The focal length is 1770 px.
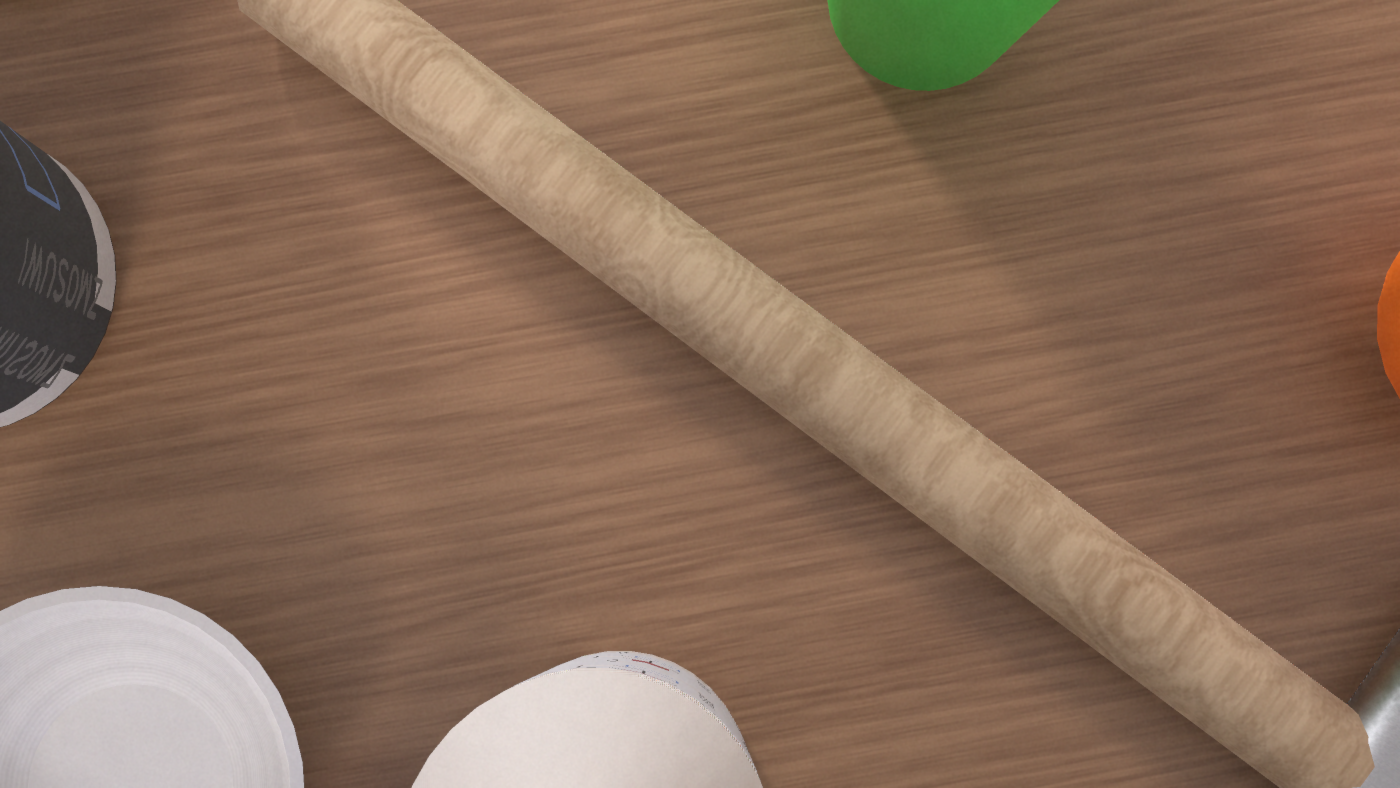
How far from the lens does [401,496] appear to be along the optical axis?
42.9cm

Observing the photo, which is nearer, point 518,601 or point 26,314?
point 26,314

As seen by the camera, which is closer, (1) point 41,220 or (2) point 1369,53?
(1) point 41,220

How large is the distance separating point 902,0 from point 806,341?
3.30 inches

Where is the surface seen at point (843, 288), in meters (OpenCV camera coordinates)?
(0.035, -0.026, 0.435)

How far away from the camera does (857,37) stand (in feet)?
1.370

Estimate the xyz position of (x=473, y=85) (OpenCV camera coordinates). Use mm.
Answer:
(-53, -72, 416)

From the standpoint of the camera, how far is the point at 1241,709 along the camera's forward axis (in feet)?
1.312

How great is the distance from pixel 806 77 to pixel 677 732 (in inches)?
8.35

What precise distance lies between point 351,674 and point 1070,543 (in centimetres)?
17.2

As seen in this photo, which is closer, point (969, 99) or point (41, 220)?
point (41, 220)

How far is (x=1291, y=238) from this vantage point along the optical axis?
1.436 feet

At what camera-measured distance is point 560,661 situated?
1.392 ft

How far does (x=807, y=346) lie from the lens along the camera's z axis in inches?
16.06

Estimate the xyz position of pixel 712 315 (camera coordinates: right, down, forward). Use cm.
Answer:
(0.3, -1.8, 41.0)

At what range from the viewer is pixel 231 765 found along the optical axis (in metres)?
0.417

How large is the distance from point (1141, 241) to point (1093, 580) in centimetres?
9.0

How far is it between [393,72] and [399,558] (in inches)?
4.55

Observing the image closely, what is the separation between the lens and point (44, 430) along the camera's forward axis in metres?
0.430

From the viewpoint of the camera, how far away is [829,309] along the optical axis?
0.435 m

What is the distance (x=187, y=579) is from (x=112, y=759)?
0.147 ft
